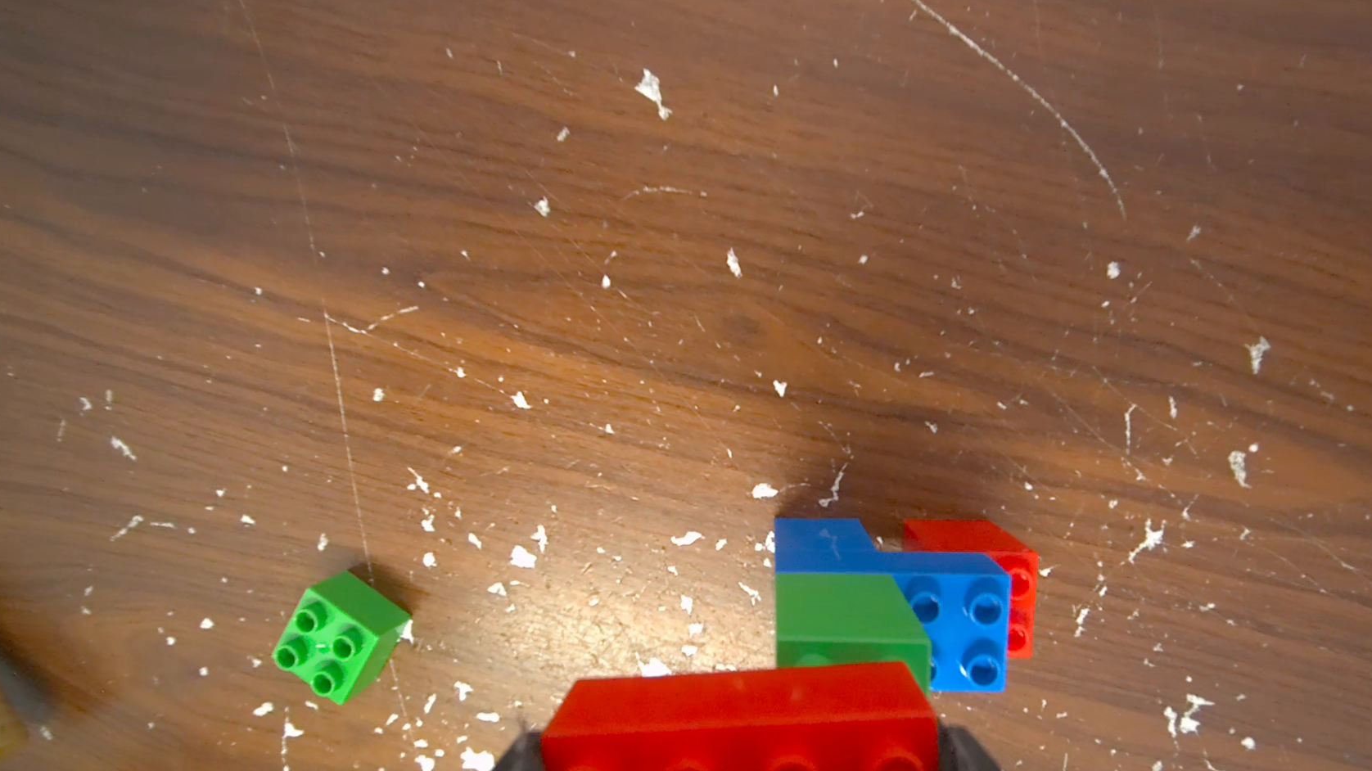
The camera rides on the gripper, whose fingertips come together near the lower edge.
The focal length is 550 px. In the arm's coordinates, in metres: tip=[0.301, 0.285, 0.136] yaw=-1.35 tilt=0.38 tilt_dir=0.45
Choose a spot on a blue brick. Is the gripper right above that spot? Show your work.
Blue brick: at (955, 588)
Going straight down, the gripper lands at: (731, 768)
Error right in the image: about 0.054 m
Error up in the image: about 0.013 m
Image right, in the arm's axes = (cos(yaw), sin(yaw)) = (cos(-1.35), sin(-1.35)) = (0.219, -0.976)
Image up, in the arm's axes = (-sin(yaw), cos(yaw)) = (0.976, 0.219)
Move = error right * image right + error up * image up = 0.054 * (0.219, -0.976) + 0.013 * (0.976, 0.219) = (0.025, -0.050) m
New position = tip + move = (0.301, 0.285) + (0.025, -0.050) = (0.326, 0.235) m
Distance to move = sqrt(0.025^2 + (-0.050)^2) = 0.056 m
Lined up (within 0.02 m)? 0.056 >= 0.02, so no
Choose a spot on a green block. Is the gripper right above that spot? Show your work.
Green block: at (344, 628)
Going straight down, the gripper lands at: (731, 768)
Error right in the image: about -0.153 m
Error up in the image: about -0.020 m (as if seen from straight overhead; perspective puts the point's pixel above the landing spot)
Image right, in the arm's axes = (cos(yaw), sin(yaw)) = (cos(-1.35), sin(-1.35)) = (0.219, -0.976)
Image up, in the arm's axes = (-sin(yaw), cos(yaw)) = (0.976, 0.219)
Move = error right * image right + error up * image up = -0.153 * (0.219, -0.976) + (-0.020) * (0.976, 0.219) = (-0.053, 0.145) m
New position = tip + move = (0.301, 0.285) + (-0.053, 0.145) = (0.248, 0.430) m
Distance to move = sqrt((-0.053)^2 + 0.145^2) = 0.154 m
Lined up (within 0.02 m)? 0.154 >= 0.02, so no
